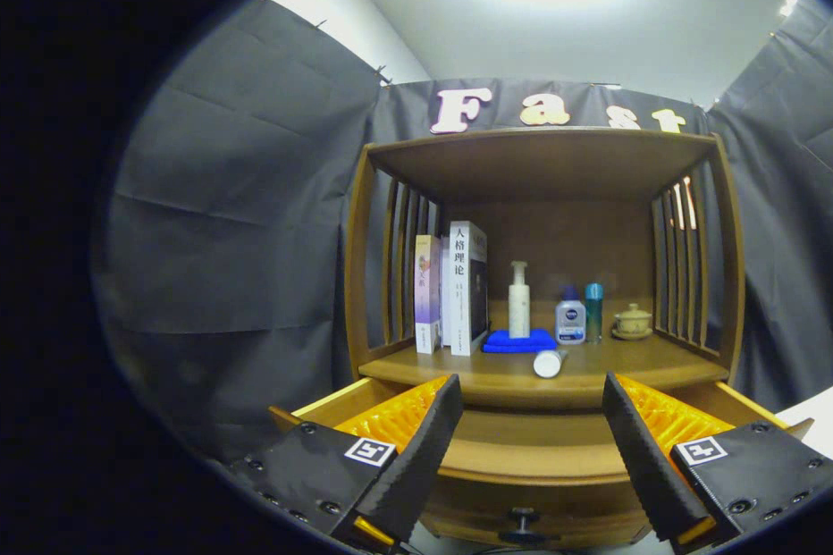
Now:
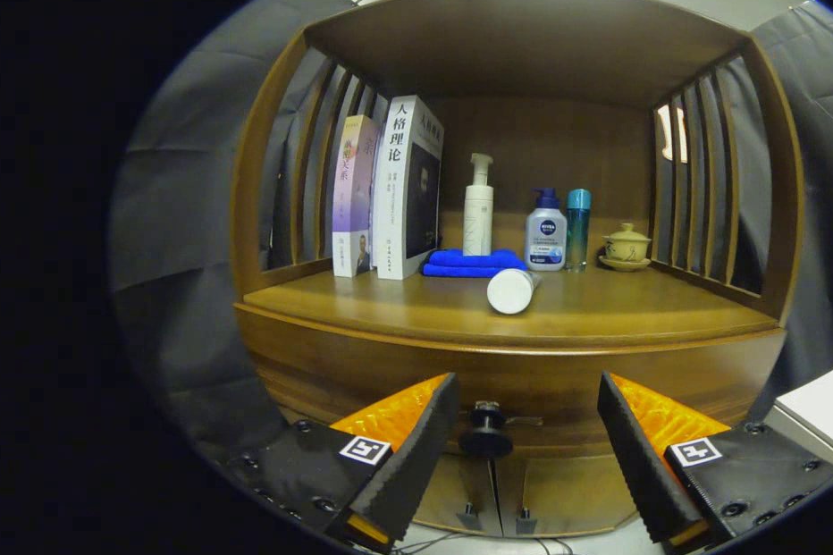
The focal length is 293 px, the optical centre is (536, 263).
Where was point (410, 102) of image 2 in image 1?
[465, 227]
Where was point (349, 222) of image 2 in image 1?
[428, 316]
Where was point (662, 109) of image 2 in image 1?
[658, 201]
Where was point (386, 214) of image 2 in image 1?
[457, 313]
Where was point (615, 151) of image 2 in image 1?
[622, 242]
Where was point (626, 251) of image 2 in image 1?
[631, 326]
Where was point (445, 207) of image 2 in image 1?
[491, 297]
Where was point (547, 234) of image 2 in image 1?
[571, 319]
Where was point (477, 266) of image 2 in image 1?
[522, 345]
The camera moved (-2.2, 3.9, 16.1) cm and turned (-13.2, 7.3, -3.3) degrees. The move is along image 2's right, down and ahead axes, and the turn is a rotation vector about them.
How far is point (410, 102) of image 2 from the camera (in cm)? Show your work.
Match in image 1: (465, 227)
Lens distortion: too large to triangulate
Depth by eye ≈ 28.9 cm
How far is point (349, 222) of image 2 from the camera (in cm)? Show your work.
Match in image 1: (428, 316)
Lens distortion: too large to triangulate
Depth by eye ≈ 30.5 cm
